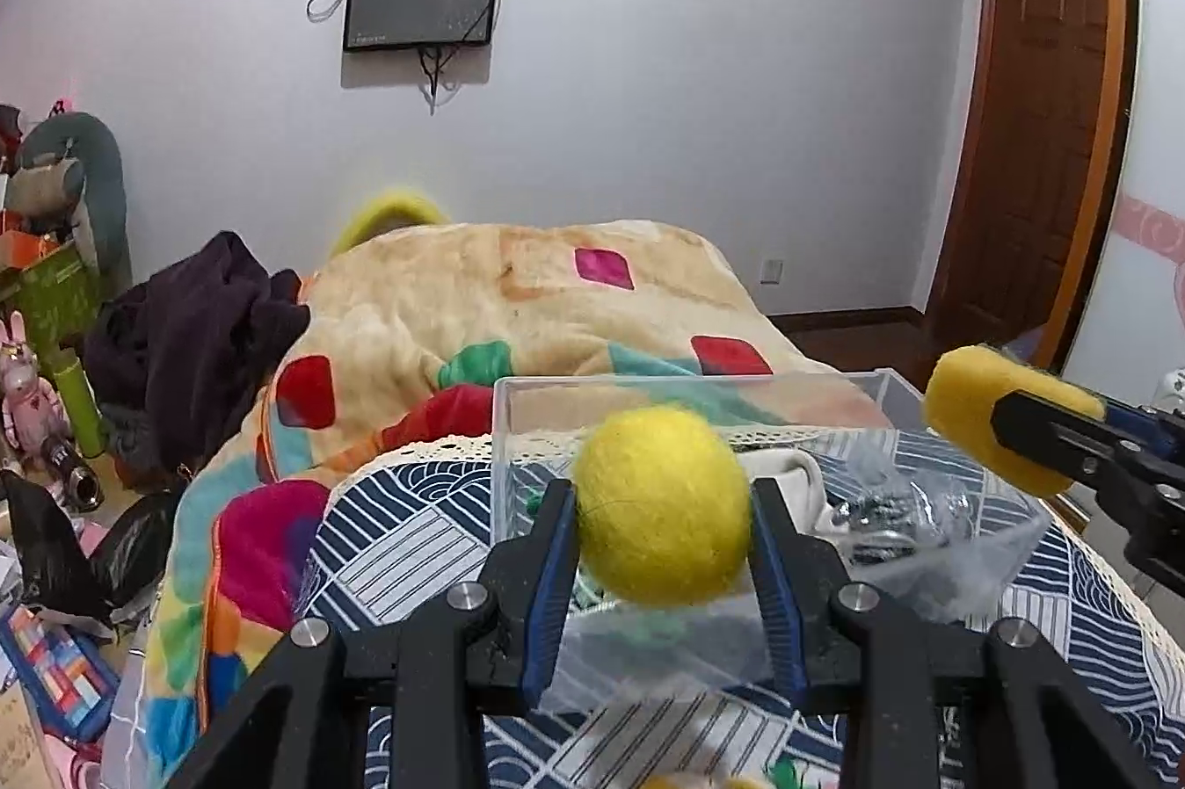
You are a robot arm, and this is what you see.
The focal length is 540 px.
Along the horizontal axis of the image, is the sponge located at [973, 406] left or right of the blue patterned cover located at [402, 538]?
Right.
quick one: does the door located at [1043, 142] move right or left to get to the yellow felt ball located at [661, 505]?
Left.
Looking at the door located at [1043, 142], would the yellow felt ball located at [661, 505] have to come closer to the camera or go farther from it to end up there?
Farther.
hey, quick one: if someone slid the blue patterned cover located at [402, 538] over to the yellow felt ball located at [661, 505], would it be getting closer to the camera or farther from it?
Closer.
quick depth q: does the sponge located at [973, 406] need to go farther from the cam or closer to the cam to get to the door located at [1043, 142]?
Farther.
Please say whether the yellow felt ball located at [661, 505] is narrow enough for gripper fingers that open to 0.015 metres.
Nope.
